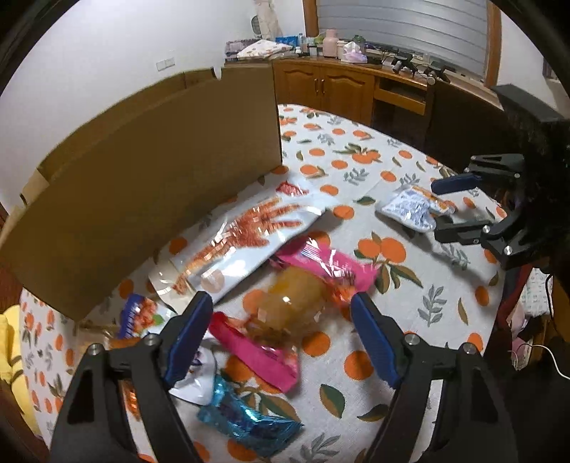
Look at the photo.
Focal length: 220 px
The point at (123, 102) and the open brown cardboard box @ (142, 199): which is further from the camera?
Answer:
point at (123, 102)
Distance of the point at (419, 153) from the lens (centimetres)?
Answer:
26.4
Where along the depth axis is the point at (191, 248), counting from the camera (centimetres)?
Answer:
18.4
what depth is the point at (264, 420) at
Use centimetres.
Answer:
8.9
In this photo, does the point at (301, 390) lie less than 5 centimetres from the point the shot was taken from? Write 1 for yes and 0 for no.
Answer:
0
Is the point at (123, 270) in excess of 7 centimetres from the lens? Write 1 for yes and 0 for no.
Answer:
1
